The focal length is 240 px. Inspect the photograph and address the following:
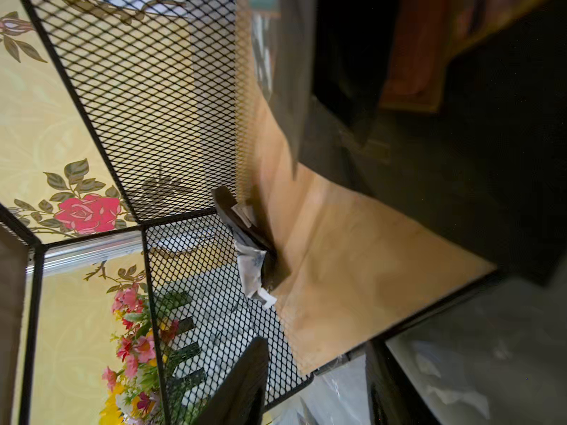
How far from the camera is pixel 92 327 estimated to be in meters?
0.568

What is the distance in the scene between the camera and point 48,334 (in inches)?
21.67

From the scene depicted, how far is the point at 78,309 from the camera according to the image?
0.581 metres

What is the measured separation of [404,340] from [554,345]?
0.149 feet

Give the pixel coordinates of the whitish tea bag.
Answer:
[251, 264]

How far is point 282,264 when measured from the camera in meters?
0.163

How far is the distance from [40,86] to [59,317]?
44.1 cm

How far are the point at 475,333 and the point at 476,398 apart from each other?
2.0cm

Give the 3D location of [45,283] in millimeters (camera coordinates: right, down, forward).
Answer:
(-521, 147, 597)

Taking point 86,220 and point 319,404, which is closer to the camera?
point 319,404

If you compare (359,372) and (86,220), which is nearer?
(359,372)

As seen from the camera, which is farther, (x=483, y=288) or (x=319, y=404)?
(x=319, y=404)

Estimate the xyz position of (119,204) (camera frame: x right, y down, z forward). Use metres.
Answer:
(-0.361, -0.016, 0.580)

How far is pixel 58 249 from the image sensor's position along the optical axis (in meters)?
0.604

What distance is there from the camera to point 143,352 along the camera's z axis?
34.8cm

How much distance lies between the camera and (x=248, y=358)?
83 millimetres

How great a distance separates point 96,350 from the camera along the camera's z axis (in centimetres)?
54.8

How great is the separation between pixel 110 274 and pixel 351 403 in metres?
0.671
